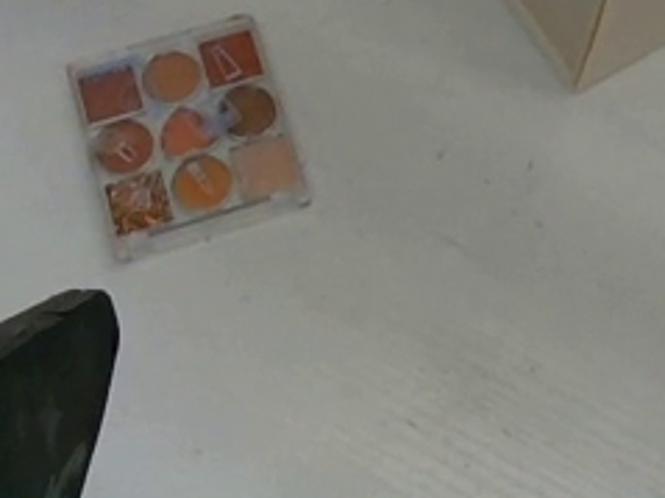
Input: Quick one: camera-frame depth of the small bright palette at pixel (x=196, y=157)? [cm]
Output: That's 36.1 cm.
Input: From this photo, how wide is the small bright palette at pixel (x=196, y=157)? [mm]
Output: I'd estimate 65 mm.
